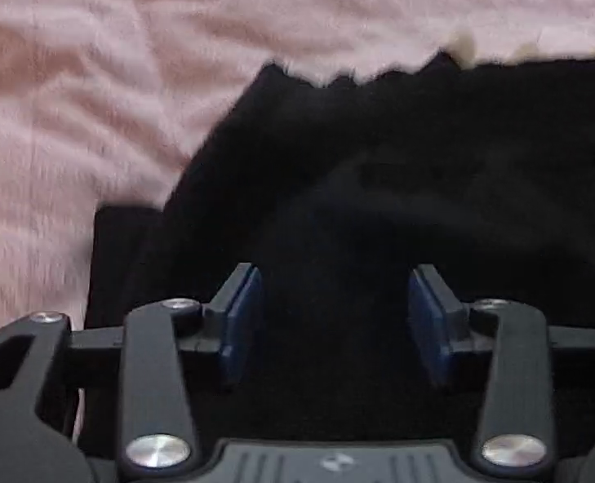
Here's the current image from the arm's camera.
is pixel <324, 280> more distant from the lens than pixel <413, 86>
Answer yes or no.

no

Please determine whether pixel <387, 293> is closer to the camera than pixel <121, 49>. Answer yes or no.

yes

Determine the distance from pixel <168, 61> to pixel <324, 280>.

181 millimetres

